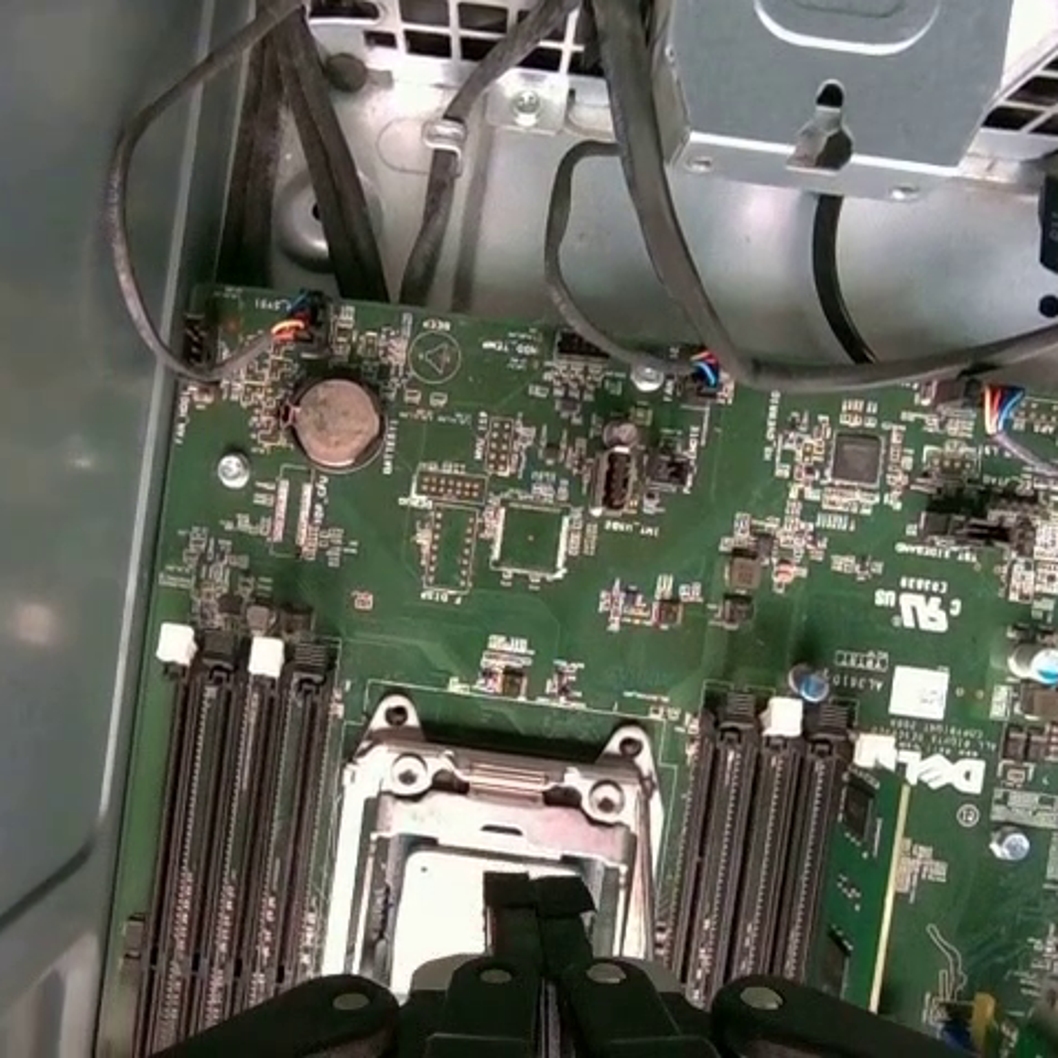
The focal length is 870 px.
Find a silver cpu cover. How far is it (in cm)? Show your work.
Pixel: (437, 816)
Edges: (335, 837), (653, 869)
Apparent span = sqrt((653 - 335)^2 + (869 - 837)^2) = 320 px
Actual span ≈ 7.6 cm
Depth = focal length * actual span / apparent span = 870 * 7.6 / 320 = 20.7 cm
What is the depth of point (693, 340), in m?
0.221
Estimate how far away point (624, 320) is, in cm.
22.1
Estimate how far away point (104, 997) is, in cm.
21.0
